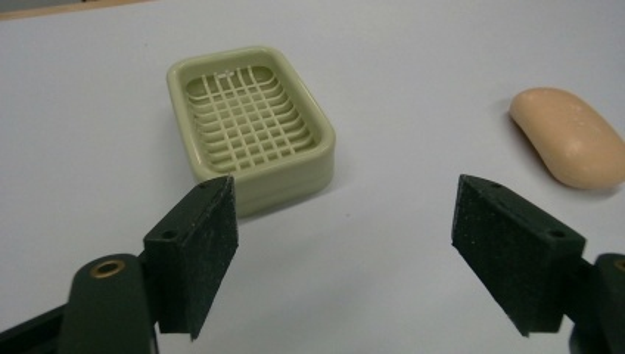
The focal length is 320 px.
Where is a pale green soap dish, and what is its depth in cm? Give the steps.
Position in the image: (251, 123)
Edge pixels: (186, 147), (318, 106)
Size in the image = √((318 − 186)² + (147 − 106)²) = 138 px
True size ≈ 8.3 cm
Depth = focal length × true size / size in the image = 320 × 8.3 / 138 = 19.2 cm
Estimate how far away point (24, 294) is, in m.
0.16
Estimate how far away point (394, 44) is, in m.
0.31
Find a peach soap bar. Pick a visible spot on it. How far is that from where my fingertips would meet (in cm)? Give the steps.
Where the fingertips would meet: at (339, 198), depth ≈ 11.4 cm
Peach soap bar: at (566, 136), depth ≈ 21.1 cm
Forward = object depth − fingertip depth = 21.1 − 11.4 = 9.7 cm
Right of the fingertips ≈ 15.9 cm
Down from the fingertips ≈ -3.5 cm
Distance = √(forward² + right² + down²) = √(9.7² + 15.9² + (-3.5)²) = 19.0 cm
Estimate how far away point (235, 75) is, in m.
0.24
